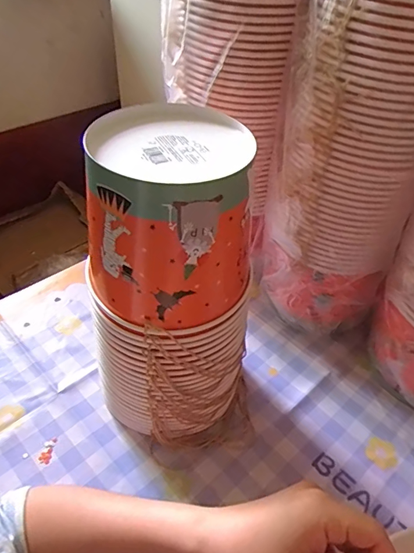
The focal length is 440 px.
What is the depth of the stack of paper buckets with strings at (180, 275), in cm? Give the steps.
Edge pixels: (171, 103), (171, 447)
Physical span ≈ 34.6 cm
Apparent span = 447 - 103 = 344 px
Depth = focal length * physical span / apparent span = 440 * 34.6 / 344 = 44.3 cm
